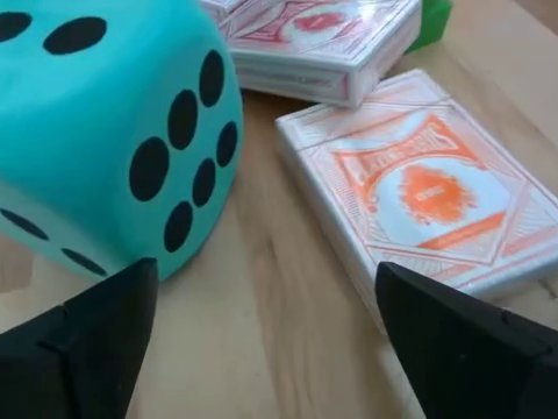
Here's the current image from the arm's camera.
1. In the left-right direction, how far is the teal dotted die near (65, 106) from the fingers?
Left: 4.8 cm.
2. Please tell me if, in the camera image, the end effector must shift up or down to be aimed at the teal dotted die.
Up.
